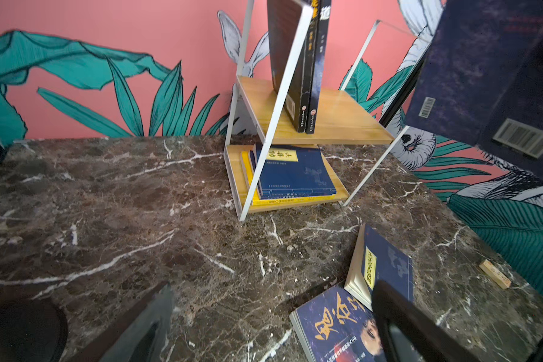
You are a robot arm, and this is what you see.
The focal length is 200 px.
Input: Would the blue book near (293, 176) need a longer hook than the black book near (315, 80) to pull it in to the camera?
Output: yes
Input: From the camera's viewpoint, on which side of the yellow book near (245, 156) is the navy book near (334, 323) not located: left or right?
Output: left
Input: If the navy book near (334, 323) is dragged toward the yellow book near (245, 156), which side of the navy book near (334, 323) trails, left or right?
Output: right
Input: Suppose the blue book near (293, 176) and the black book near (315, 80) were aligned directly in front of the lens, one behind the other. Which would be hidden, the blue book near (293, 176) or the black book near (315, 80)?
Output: the blue book
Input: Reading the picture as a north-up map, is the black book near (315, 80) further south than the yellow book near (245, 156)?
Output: no
